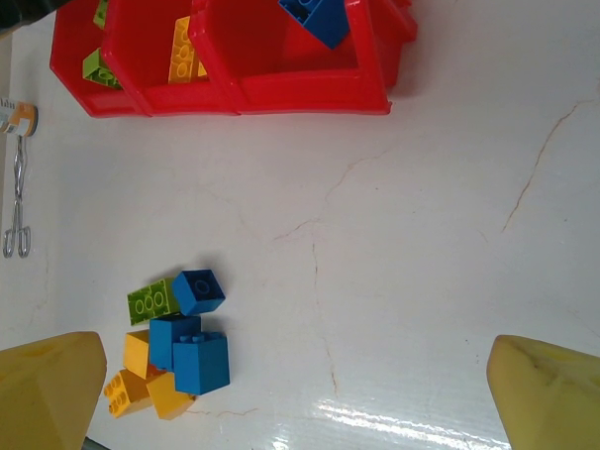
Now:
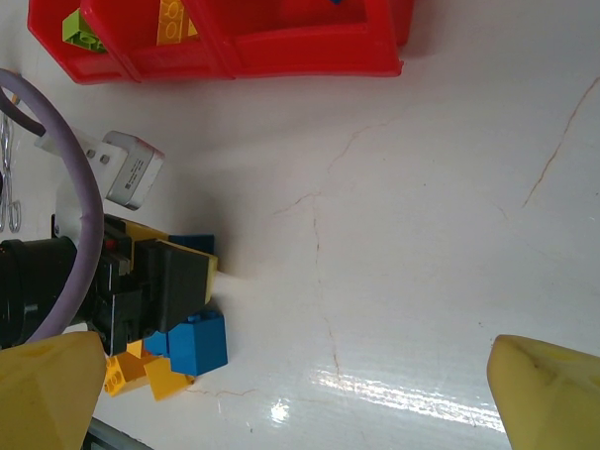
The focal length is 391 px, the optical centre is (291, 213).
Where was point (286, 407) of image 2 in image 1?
[286, 426]
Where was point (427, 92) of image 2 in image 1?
[414, 128]
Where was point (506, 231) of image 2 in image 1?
[487, 254]
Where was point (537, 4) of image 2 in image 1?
[507, 54]
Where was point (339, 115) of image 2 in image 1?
[335, 148]
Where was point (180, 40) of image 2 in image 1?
[190, 79]
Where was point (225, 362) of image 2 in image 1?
[227, 382]
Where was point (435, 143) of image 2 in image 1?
[422, 174]
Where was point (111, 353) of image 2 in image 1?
moved
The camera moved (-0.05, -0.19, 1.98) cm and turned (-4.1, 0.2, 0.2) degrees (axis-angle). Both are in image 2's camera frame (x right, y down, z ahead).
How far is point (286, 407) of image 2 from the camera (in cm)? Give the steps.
Match in image 1: (286, 426)
Lens distortion: small
Without the rotation = (286, 426) rotated by (4.1, -0.2, -0.2) degrees = (286, 391)
Parallax in y = 391 - 407 = -16 px
Pixels from centre = 391 - 213 = 178 px
Depth = (focal length * move down - pixels from centre * move ahead) / parallax = (391 * (-0.19) - 178 * 1.98) / (-16) = (-74.29 - 352.44) / (-16) = -426.73 / (-16) = 26.7 cm
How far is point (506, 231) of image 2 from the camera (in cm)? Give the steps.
Match in image 1: (487, 254)
Lens distortion: small
Without the rotation = (487, 254) rotated by (4.1, -0.2, -0.2) degrees = (484, 225)
Parallax in x = 484 - 506 = -22 px
Pixels from centre = 484 - 291 = 193 px
Depth = (focal length * move right - pixels from centre * move ahead) / parallax = (391 * (-0.05) - 193 * 1.98) / (-22) = (-19.55 - 382.14) / (-22) = -401.69 / (-22) = 18.3 cm
